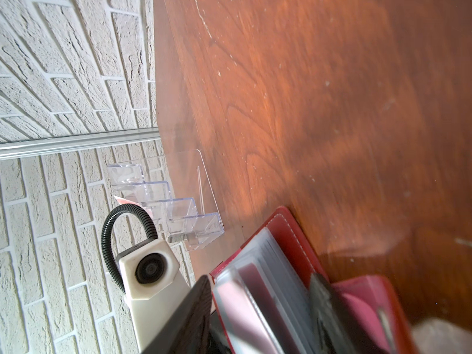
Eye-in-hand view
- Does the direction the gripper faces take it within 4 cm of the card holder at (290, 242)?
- yes
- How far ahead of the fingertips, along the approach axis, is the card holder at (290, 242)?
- Roughly 1.8 cm ahead of the tips.
